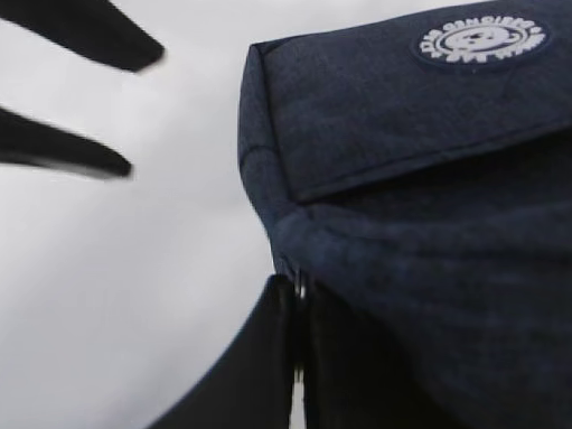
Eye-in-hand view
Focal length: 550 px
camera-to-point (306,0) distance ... 43 cm
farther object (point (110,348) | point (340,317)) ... Point (110,348)
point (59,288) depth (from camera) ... 32 cm
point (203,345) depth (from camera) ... 28 cm
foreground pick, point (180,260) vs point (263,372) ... Point (263,372)
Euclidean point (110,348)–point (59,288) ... 5 cm
